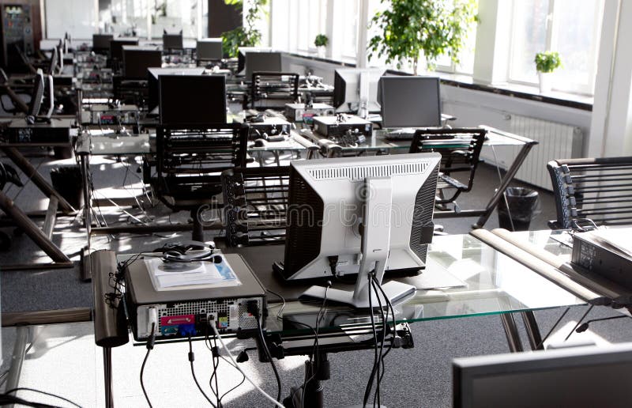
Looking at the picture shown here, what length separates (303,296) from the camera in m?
2.11

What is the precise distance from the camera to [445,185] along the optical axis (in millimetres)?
4715

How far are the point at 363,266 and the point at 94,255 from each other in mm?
1035

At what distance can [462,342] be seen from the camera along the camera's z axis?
3.55 m

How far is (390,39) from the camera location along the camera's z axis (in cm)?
777

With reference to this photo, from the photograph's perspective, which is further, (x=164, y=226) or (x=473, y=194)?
(x=473, y=194)

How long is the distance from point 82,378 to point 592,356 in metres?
2.68

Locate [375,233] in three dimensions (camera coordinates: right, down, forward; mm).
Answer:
(165, 82, 1990)

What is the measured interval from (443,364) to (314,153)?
2709 mm

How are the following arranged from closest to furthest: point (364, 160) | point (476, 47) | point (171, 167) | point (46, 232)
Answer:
point (364, 160)
point (171, 167)
point (46, 232)
point (476, 47)

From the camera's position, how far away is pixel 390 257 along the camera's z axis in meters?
2.21

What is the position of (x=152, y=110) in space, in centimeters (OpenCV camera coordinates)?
(-132, -76, 582)

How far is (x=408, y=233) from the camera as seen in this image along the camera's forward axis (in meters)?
2.14

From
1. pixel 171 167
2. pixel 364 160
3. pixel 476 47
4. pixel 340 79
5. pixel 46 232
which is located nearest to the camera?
pixel 364 160

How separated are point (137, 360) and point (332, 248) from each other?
1.62m

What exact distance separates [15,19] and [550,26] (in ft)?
45.2

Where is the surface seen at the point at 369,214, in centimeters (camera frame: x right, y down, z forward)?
(15, 3, 196)

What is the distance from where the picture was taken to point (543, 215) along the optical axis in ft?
19.4

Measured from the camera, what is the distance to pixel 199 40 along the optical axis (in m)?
12.4

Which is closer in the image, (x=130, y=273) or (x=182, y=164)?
(x=130, y=273)

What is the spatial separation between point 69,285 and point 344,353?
5.86 feet

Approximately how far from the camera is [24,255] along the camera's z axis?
15.7 ft
